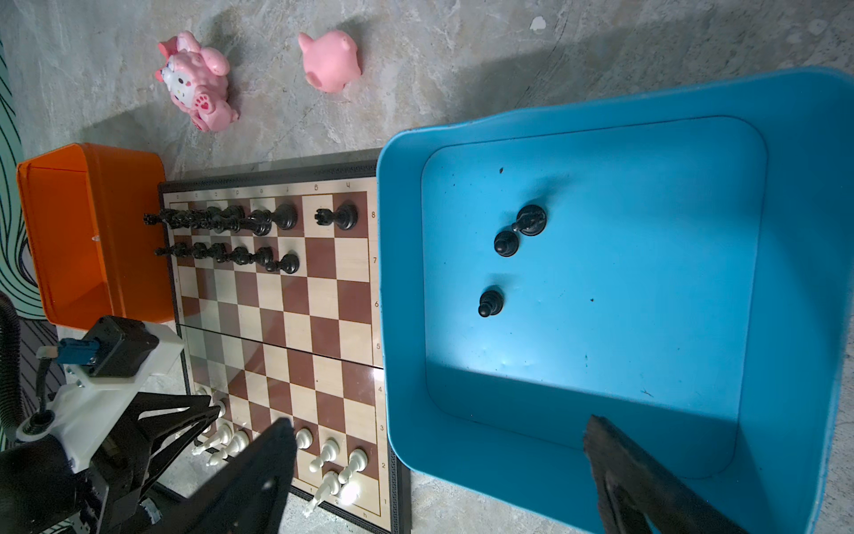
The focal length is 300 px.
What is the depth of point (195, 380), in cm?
33.7
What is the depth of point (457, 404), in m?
0.22
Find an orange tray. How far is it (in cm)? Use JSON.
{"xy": [93, 206], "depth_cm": 28.6}
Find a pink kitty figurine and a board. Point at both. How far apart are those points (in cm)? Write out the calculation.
Pink kitty figurine: at (197, 67), depth: about 24.6 cm
Board: at (283, 353), depth: about 27.2 cm
Difference in the image plane: about 23.3 cm
Depth difference = 27.2 - 24.6 = 2.6 cm
Total distance = sqrt(difference in the image plane^2 + depth difference^2) = sqrt(23.3^2 + 2.6^2) = 23.4 cm
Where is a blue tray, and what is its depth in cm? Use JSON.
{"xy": [671, 319], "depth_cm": 16.4}
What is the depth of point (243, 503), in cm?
7.2
